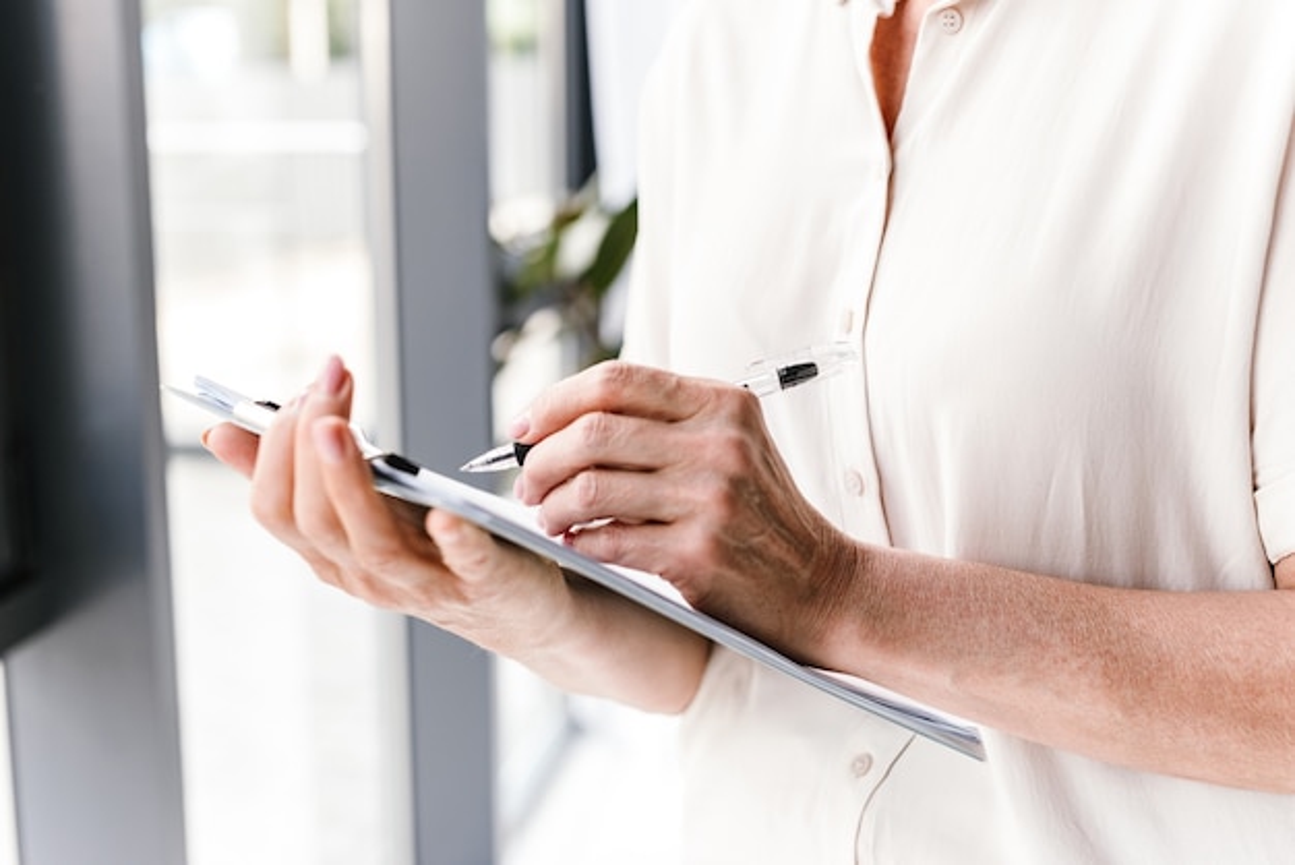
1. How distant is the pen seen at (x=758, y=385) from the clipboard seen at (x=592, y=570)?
about 16.0 cm
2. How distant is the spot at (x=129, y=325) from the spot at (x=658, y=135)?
about 27.0 cm
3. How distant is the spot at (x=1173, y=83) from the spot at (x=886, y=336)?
about 14.1 cm
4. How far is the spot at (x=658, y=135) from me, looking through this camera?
about 97.9 cm
